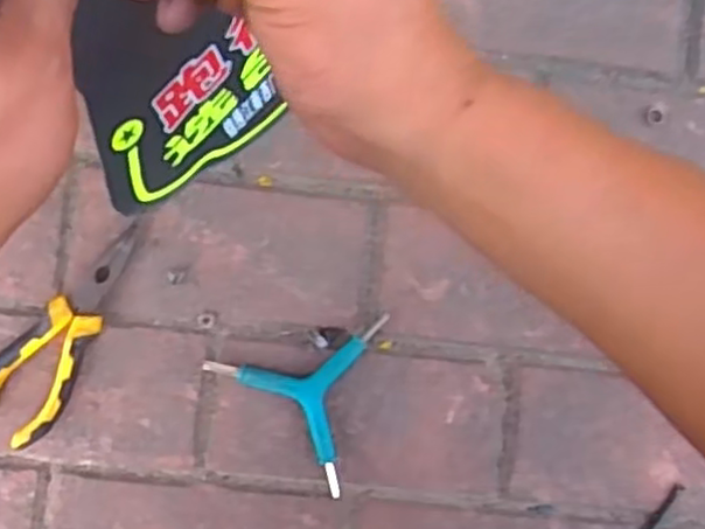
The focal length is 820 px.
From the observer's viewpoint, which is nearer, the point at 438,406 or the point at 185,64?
the point at 185,64

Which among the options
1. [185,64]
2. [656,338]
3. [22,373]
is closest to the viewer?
[656,338]

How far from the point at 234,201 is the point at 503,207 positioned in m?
0.296

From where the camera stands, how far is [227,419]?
529 mm

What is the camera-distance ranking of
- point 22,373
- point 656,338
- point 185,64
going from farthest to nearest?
1. point 22,373
2. point 185,64
3. point 656,338

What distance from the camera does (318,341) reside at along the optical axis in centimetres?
52.7

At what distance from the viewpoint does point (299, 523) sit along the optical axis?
1.734 ft

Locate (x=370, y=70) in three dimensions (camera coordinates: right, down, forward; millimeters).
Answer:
(6, -59, 249)

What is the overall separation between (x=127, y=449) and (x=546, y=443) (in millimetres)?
273

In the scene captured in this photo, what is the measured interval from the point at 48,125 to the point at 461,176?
129 mm

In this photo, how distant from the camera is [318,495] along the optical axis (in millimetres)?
531

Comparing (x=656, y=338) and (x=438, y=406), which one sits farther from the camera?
(x=438, y=406)

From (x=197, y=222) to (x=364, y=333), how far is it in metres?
0.130

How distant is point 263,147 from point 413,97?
0.293 meters

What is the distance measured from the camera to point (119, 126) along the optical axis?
36.5 centimetres

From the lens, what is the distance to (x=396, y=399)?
53.5cm

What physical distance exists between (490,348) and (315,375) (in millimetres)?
118

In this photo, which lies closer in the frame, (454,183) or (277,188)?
(454,183)

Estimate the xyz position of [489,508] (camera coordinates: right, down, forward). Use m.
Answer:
(0.091, 0.161, 0.542)

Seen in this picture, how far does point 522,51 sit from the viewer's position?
0.546 m

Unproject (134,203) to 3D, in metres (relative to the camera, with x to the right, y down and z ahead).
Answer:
(-0.111, -0.031, 0.418)

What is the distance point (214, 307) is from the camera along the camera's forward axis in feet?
1.733

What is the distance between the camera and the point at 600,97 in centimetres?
54.6
